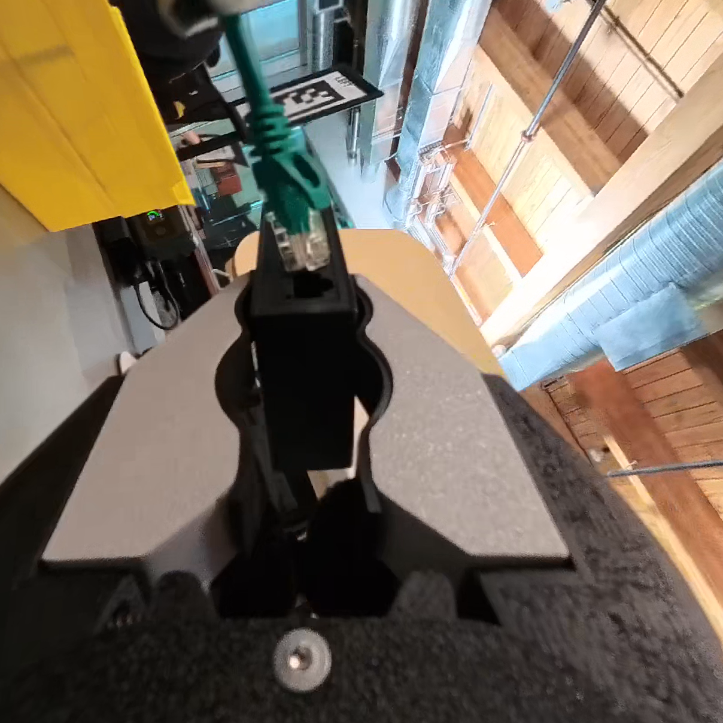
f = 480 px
Compare the point at <252, 258> with the point at <368, 58>: which one is closer to the camera?

the point at <252, 258>

Looking at this photo, what's the depth of the point at <37, 516> in cm?

6.5 cm

How far from the point at <37, 516> is the point at <638, 443> in cm?

468.3 cm

Which is at a greater distance from the camera, the point at <559, 501> or the point at <638, 443>?

the point at <638, 443>

What depth would a depth sensor at the camera report for the point at <84, 234> in cm?

40.1 cm

How far off is the point at <447, 91> from whoever took this picture in cm?

387.1 cm

Find the real distance, not the image one, between the point at <368, 58> and the point at <84, 234>. Give it in cm.

485.9 cm

